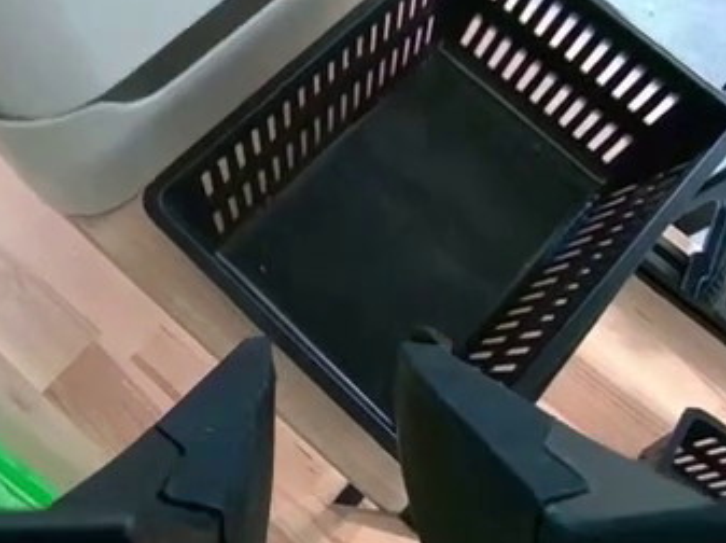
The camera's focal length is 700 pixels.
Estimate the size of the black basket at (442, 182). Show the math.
Real span ≈ 11.2 cm
Edge pixels: (317, 42), (598, 315)
Apparent span = √((598 − 317)² + (315 − 42)²) = 392 px
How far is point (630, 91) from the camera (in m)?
0.237
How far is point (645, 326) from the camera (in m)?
0.402
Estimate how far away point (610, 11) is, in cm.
22.8
